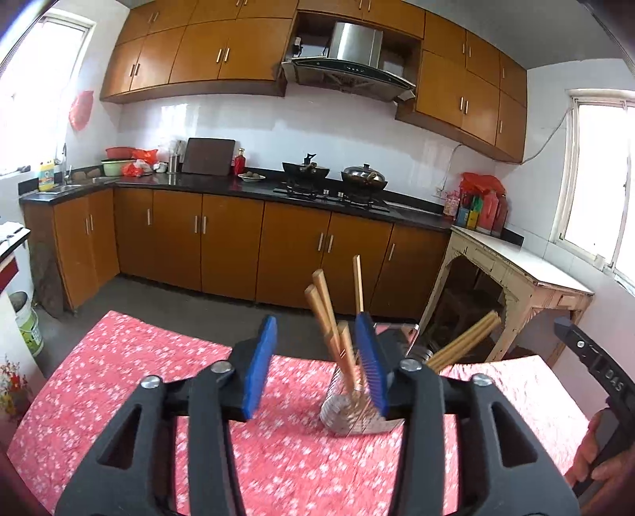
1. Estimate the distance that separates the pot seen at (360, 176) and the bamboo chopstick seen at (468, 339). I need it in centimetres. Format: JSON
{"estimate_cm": 135.7}
